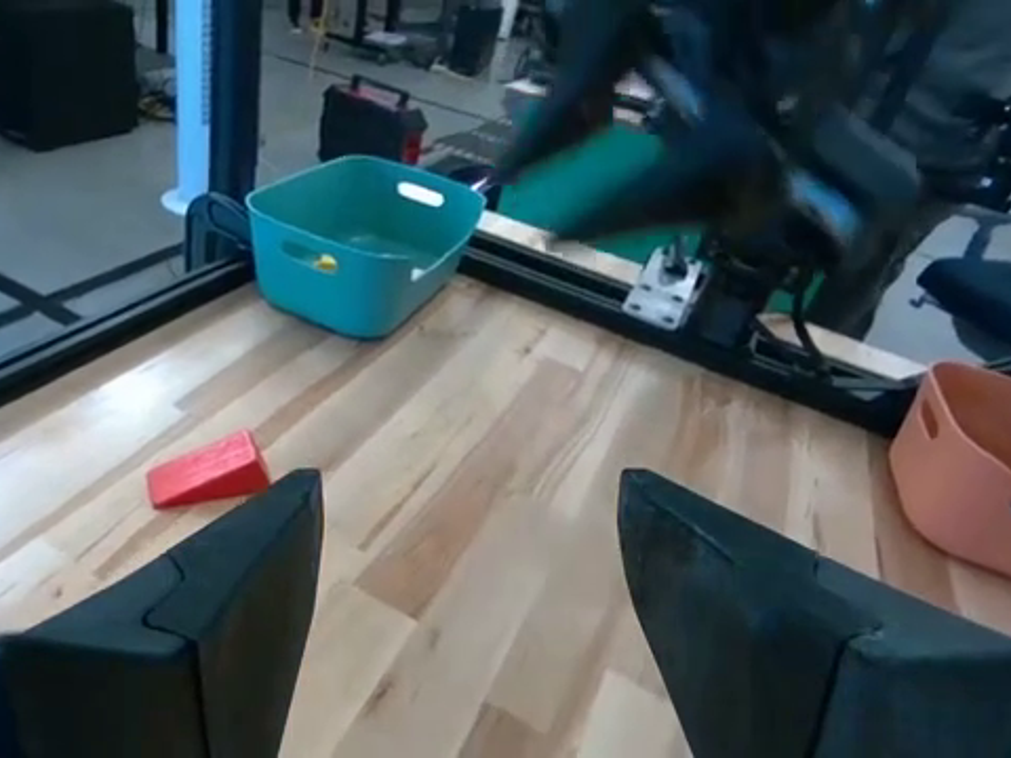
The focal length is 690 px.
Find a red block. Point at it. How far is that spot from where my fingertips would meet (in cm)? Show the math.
Where the fingertips would meet: at (478, 504), depth ≈ 11.0 cm
Red block: at (222, 472), depth ≈ 36.8 cm
Forward = object depth - fingertip depth = 36.8 - 11.0 = 25.8 cm
Right of the fingertips ≈ -11.4 cm
Down from the fingertips ≈ 2.8 cm
Total distance = √(forward² + right² + down²) = √(25.8² + (-11.4)² + 2.8²) = 28.3 cm
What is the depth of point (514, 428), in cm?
47.3
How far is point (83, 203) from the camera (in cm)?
262.5
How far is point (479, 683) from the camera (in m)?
0.31
